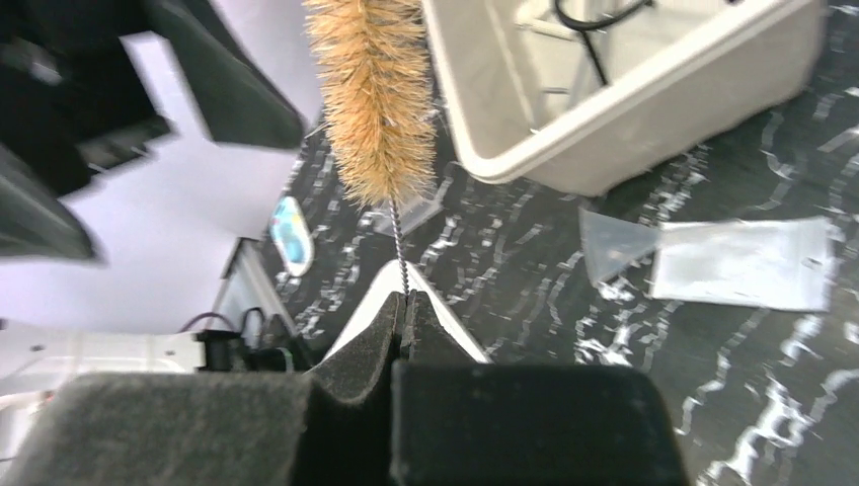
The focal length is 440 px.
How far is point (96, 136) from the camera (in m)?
0.187
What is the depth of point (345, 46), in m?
0.093
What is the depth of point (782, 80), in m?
0.262
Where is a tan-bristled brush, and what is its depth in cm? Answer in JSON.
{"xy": [368, 34], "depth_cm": 9.3}
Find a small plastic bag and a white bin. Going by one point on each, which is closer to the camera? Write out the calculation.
Small plastic bag: pixel (753, 263), depth ≈ 28.9 cm
White bin: pixel (708, 60), depth ≈ 20.5 cm
Compare the depths: 20.5 < 28.9
Answer: white bin
